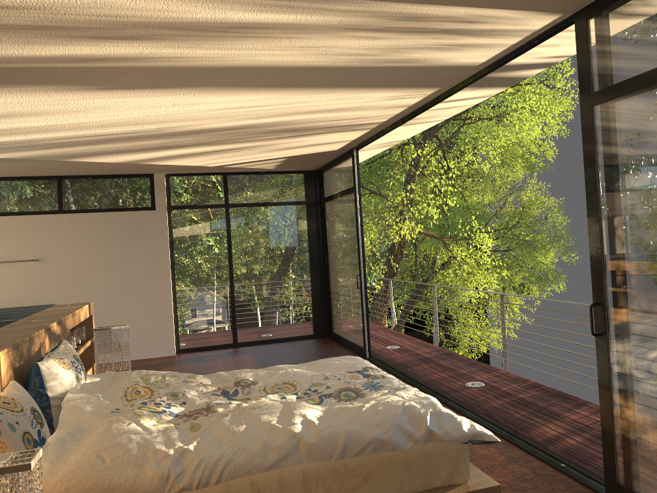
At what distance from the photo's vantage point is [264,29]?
224 cm

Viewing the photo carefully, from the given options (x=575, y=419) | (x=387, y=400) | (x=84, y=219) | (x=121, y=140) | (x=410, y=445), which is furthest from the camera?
(x=84, y=219)

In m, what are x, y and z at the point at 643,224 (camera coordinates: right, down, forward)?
(1.42, -0.10, 2.50)

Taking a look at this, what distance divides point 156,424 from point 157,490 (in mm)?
382

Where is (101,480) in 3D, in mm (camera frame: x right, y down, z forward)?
(-850, 882, 2249)

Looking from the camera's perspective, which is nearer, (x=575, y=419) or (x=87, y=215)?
(x=575, y=419)

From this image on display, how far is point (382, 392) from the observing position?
302 cm

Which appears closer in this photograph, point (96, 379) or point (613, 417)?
point (613, 417)

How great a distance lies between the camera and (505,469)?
3.32 meters

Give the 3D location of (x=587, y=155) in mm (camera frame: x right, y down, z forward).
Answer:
(1311, -459, 2829)

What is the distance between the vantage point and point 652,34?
2.38 meters

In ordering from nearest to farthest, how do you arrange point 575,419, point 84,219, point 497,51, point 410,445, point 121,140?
point 410,445 < point 497,51 < point 121,140 < point 575,419 < point 84,219

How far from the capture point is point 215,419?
265cm

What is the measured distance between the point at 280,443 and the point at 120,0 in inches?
69.2

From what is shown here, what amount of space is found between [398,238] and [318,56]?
762 cm

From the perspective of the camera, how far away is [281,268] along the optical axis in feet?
27.8

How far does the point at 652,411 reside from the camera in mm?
2524

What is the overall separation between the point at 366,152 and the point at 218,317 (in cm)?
311

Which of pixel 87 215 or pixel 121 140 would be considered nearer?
pixel 121 140

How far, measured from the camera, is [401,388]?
3.07m

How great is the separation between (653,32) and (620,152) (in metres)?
0.54

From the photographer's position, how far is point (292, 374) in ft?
11.4

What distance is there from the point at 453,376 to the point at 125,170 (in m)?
4.07
